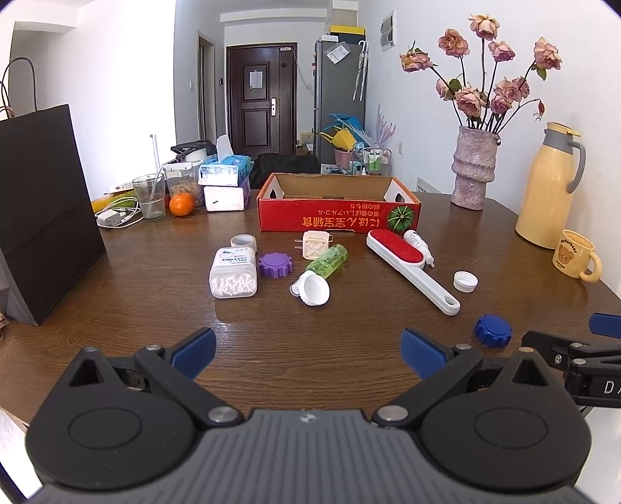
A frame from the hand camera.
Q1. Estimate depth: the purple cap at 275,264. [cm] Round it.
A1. 45 centimetres

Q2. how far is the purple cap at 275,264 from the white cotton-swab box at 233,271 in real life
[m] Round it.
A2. 0.08 metres

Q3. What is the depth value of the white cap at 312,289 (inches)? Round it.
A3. 15 inches

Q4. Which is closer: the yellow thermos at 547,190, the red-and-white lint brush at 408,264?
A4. The red-and-white lint brush

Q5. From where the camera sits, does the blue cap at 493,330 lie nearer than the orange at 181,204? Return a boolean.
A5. True

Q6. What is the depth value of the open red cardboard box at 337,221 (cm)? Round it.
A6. 57 centimetres

